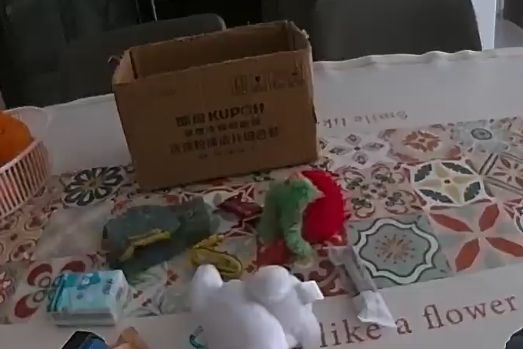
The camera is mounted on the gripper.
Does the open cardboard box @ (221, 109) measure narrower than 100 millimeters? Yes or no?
no

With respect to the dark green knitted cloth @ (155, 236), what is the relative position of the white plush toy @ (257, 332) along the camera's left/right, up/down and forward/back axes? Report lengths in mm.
117 millimeters to the right, 61 millimeters down, 125 millimeters back

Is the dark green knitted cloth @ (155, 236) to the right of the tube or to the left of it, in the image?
left

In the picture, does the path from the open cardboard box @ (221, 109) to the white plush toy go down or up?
down

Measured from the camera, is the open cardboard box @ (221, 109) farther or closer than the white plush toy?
farther

